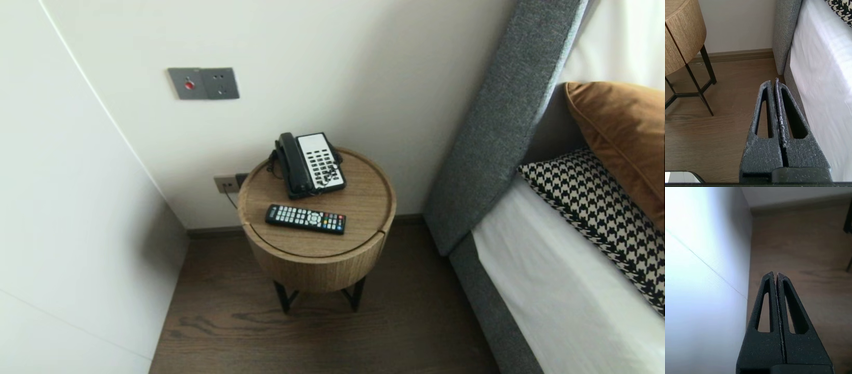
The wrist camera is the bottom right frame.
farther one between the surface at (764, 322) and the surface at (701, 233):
The surface at (764, 322).
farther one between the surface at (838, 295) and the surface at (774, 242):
The surface at (774, 242).
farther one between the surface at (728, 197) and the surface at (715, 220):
The surface at (728, 197).
